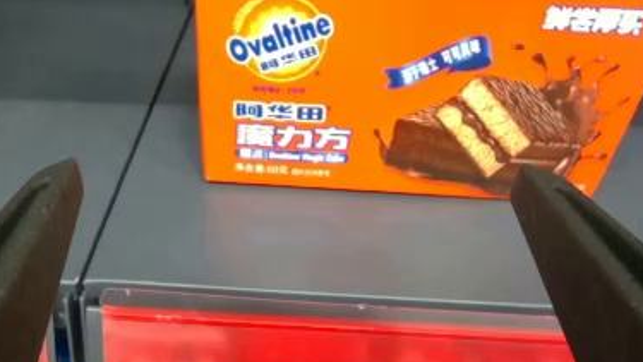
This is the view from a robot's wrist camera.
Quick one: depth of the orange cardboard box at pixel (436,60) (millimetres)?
244

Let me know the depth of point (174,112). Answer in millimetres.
318

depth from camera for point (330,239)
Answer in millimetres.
249

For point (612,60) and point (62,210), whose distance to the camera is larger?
point (612,60)

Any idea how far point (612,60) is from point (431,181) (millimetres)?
88

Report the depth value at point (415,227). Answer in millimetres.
260

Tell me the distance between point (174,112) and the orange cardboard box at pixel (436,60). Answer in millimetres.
152

